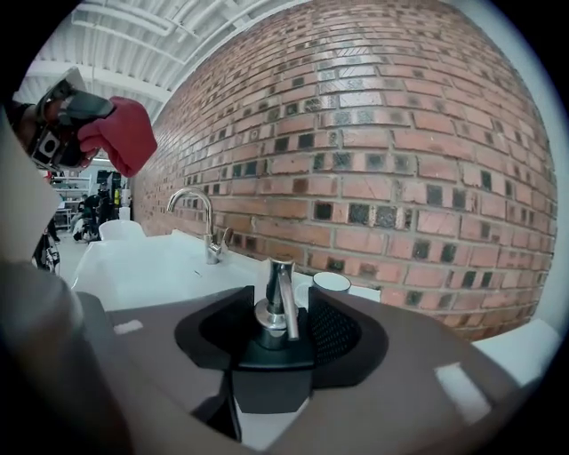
<question>At what distance from the camera does pixel x=356, y=147 appear (cm)?</question>
<answer>27.4</answer>
<question>At what distance from the camera does the white cup seen at x=331, y=283 appear (cm)?</question>
<answer>24.3</answer>
<question>At what distance from the camera does pixel x=238, y=120 appear (cm)?</question>
<answer>45.2</answer>
